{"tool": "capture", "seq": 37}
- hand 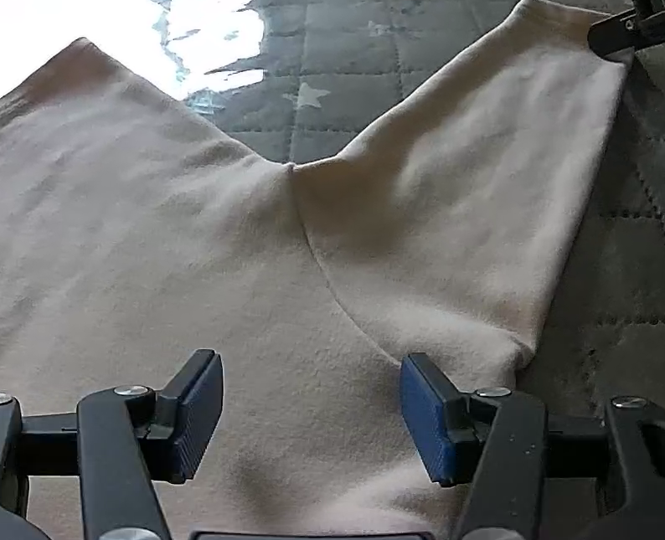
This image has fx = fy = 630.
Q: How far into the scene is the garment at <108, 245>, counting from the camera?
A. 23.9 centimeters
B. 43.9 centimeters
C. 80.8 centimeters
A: A
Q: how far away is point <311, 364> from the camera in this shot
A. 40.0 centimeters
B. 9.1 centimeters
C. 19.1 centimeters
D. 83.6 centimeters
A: C
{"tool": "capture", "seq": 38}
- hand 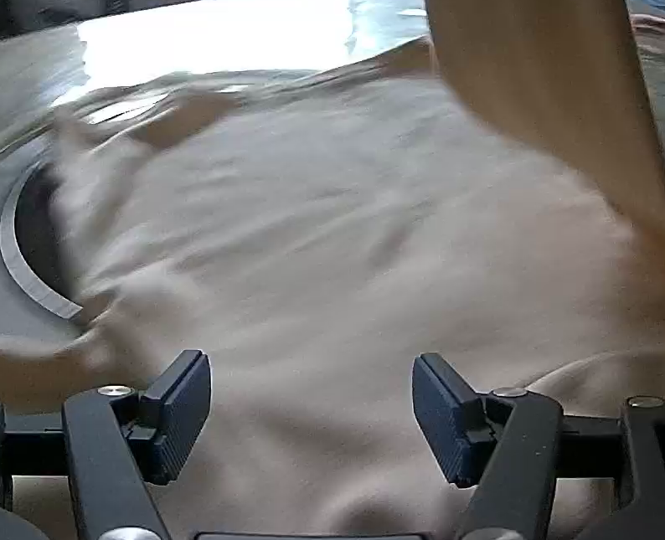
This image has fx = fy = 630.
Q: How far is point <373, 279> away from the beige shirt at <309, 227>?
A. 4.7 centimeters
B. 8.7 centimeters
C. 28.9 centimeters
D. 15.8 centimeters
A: A
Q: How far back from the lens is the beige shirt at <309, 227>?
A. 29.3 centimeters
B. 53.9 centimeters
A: A
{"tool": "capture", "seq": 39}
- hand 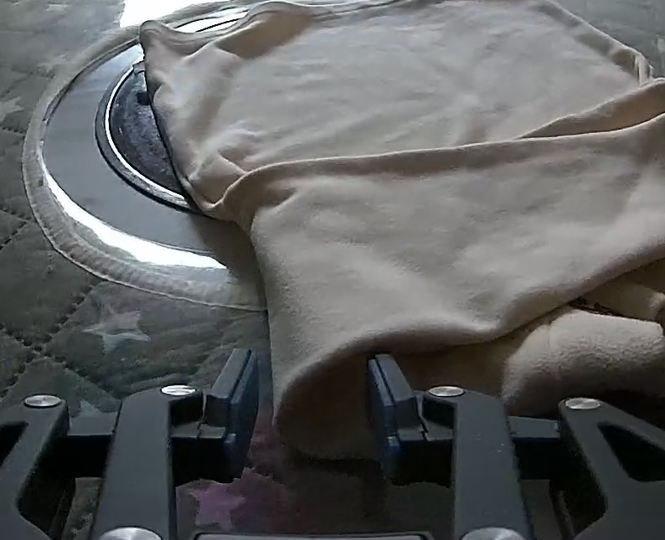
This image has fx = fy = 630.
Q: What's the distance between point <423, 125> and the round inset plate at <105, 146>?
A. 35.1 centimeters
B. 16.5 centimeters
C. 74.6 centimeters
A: B
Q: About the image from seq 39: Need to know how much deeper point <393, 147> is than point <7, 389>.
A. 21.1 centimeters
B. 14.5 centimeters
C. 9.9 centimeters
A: C
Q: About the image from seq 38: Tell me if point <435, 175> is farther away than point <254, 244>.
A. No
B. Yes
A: B
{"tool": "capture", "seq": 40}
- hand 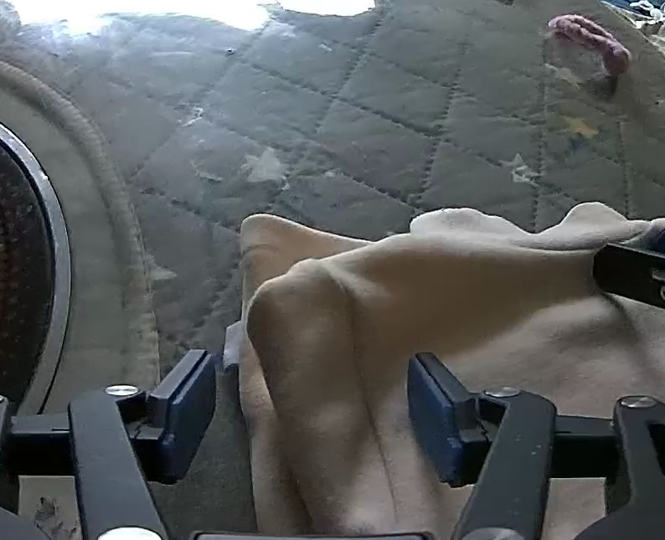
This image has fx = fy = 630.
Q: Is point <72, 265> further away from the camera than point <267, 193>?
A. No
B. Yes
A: A
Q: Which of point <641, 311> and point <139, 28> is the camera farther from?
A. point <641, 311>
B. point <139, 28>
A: B
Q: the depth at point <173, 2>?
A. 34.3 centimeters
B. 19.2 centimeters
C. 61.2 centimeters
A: A
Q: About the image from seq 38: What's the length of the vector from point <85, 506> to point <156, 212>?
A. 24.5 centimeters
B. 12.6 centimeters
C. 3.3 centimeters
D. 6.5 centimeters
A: A
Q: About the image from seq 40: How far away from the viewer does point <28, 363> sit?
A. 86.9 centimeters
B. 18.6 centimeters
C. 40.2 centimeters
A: B
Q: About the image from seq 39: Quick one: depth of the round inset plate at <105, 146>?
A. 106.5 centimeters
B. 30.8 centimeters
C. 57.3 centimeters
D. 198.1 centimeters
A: B
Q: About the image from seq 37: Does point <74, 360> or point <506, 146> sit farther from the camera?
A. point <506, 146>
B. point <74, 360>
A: A
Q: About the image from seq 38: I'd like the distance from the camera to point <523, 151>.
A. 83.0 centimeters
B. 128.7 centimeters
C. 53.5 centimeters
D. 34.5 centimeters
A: D
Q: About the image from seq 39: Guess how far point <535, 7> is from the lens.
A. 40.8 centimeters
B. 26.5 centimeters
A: A
